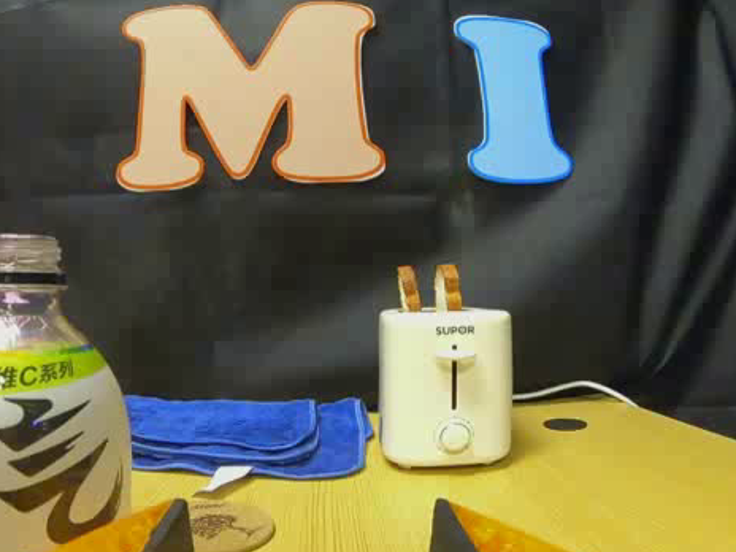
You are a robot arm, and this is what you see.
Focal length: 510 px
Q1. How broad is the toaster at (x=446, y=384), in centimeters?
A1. I'd say 11.6 centimeters.

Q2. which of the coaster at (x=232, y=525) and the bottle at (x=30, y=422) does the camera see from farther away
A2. The coaster is the farther one.

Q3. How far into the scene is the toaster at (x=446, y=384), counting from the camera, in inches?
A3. It's roughly 16.3 inches from the lens.

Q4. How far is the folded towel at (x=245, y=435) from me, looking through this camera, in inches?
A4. About 19.1 inches.

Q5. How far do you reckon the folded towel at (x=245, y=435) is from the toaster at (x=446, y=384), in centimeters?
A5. roughly 21.0 centimeters

